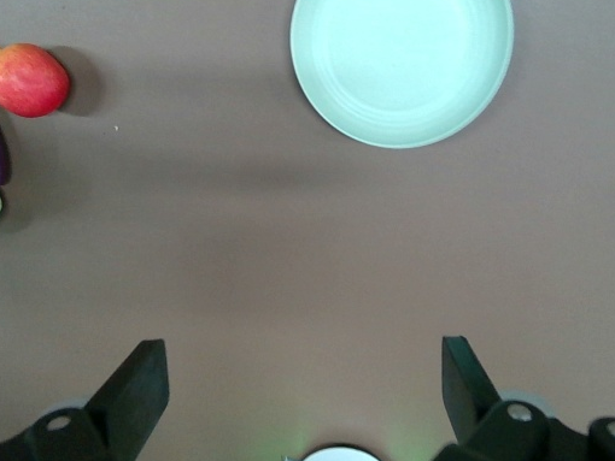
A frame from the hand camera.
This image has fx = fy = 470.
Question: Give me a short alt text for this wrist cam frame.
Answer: Tabletop seen between open gripper jaws

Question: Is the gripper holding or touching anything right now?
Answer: No, the jaws are open with nothing between them.

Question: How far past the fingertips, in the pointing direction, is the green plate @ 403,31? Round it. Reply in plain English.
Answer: The fingertips would draw even with the green plate @ 403,31 after a forward move of 35 cm.

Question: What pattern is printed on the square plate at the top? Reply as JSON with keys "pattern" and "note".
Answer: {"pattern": null, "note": "The plate is round, not square, and it looks plain with no printed pattern."}

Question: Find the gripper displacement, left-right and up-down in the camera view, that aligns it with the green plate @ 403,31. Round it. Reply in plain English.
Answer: Before approaching the green plate @ 403,31, the arm must first move 9 cm to the right and 17 cm up.

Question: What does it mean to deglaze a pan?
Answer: Loosening browned bits with liquid

